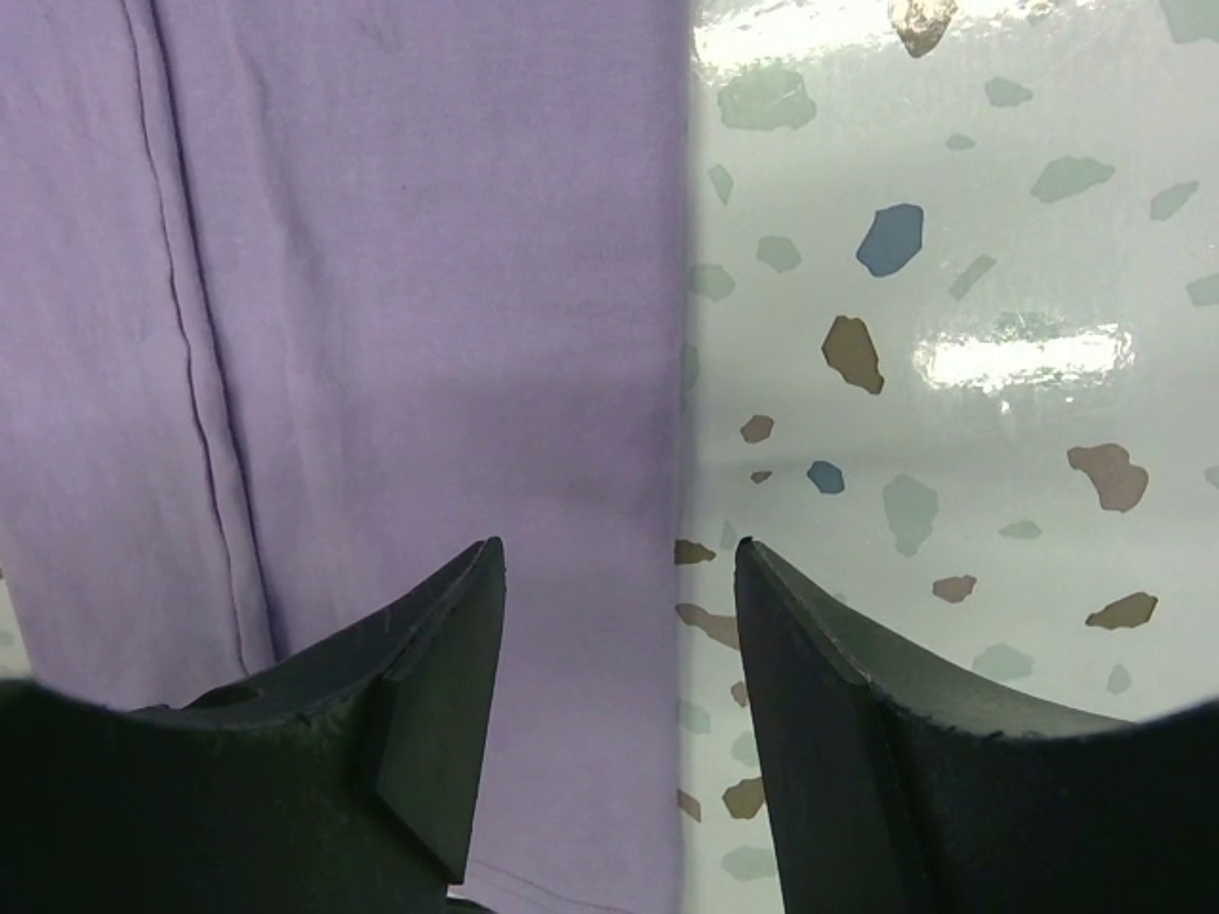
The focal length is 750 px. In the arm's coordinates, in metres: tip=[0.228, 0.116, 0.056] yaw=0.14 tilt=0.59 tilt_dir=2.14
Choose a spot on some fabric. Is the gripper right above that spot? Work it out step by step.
Fabric: at (345, 267)
Where the gripper would land: (670, 477)
Error right in the picture ≈ -0.087 m
Error up in the picture ≈ 0.052 m
Picture right, in the arm's axes = (cos(yaw), sin(yaw)) = (cos(0.14), sin(0.14)) = (0.990, 0.140)
Picture up, in the arm's axes = (-sin(yaw), cos(yaw)) = (-0.140, 0.990)
Move = error right · picture right + error up · picture up = -0.087 · (0.990, 0.140) + 0.052 · (-0.140, 0.990) = (-0.093, 0.039) m
New position = tip + move = (0.228, 0.116) + (-0.093, 0.039) = (0.135, 0.155) m
Length of the move = √((-0.093)² + 0.039²) = 0.101 m
Lined up (within 0.02 m)? 0.101 ≥ 0.02, so no
